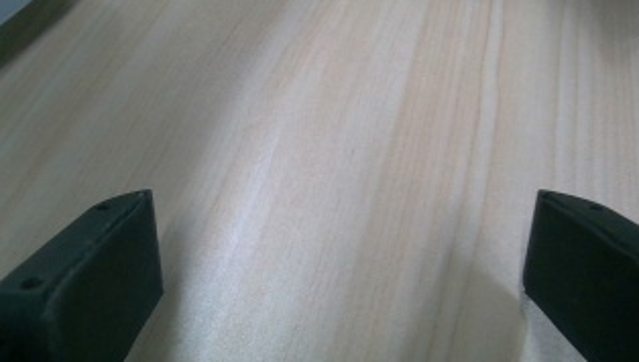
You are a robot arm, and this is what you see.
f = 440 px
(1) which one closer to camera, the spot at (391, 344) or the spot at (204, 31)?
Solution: The spot at (391, 344).
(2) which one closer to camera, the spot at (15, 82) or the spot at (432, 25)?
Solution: The spot at (15, 82).
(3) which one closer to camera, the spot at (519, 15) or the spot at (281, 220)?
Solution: The spot at (281, 220).
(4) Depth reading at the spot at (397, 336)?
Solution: About 0.099 m.
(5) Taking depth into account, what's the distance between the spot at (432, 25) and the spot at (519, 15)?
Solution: About 0.033 m.
